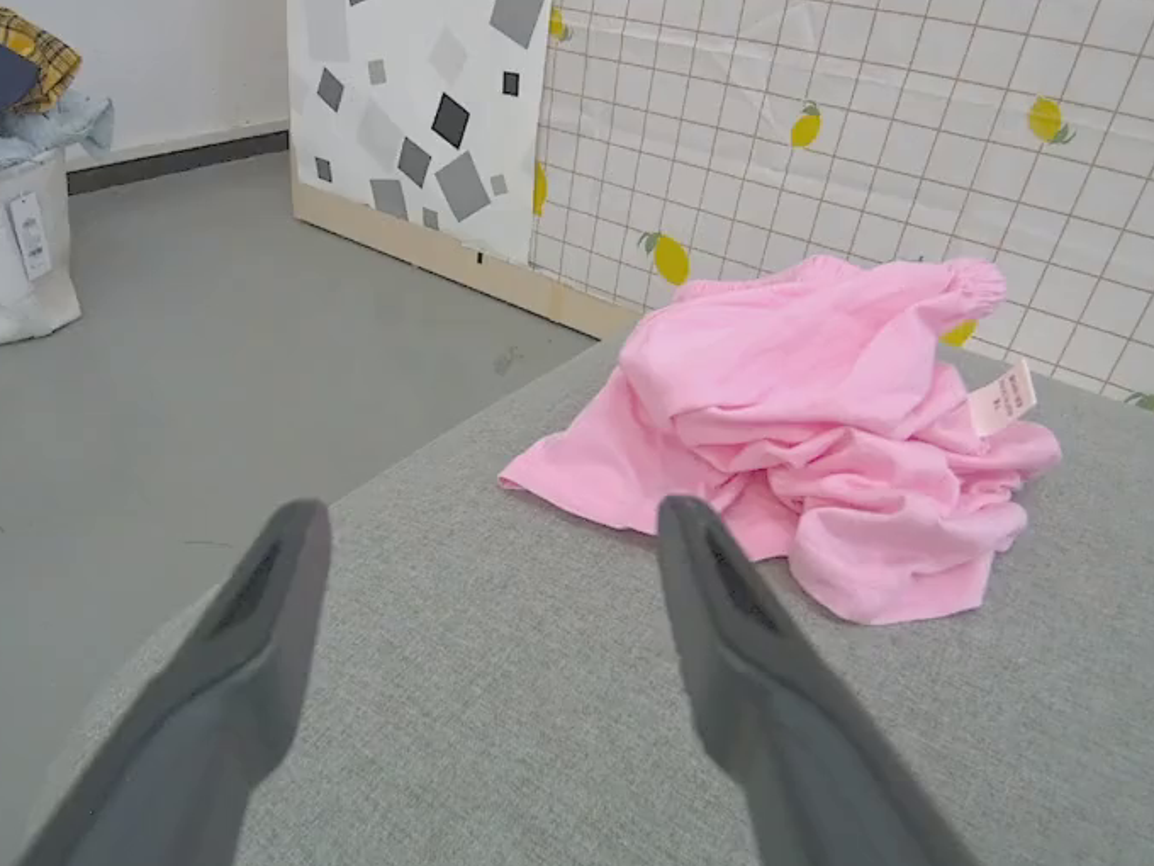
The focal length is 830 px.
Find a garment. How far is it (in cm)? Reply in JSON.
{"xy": [776, 408], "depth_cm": 29.6}
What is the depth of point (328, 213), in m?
1.54
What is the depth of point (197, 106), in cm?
179.3
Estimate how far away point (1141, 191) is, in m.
0.78
